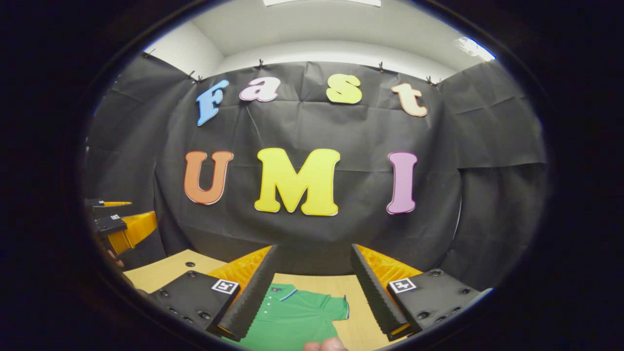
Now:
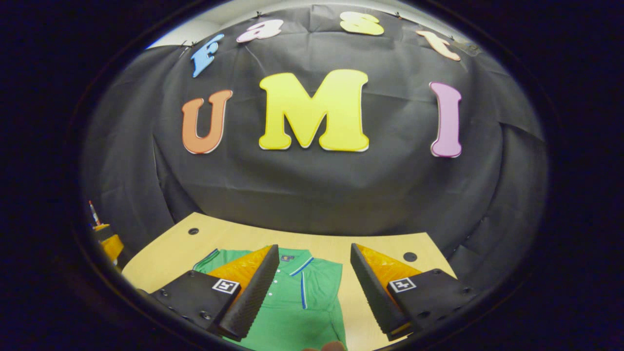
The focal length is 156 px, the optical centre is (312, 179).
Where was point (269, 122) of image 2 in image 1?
[264, 190]
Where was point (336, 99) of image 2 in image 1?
[315, 176]
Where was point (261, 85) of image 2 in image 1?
[258, 156]
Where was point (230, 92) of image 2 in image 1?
[231, 155]
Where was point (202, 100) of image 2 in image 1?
[205, 155]
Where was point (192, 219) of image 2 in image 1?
[186, 254]
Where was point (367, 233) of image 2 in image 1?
[339, 273]
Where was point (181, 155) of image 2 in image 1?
[181, 198]
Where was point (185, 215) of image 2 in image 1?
[179, 250]
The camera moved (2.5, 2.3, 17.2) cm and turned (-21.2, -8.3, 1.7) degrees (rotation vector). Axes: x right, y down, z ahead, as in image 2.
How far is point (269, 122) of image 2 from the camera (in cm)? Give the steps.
Match in image 1: (264, 190)
Lens distortion: too large to triangulate
Depth by eye ≈ 46.9 cm
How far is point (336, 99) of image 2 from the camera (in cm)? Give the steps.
Match in image 1: (315, 176)
Lens distortion: too large to triangulate
Depth by eye ≈ 41.4 cm
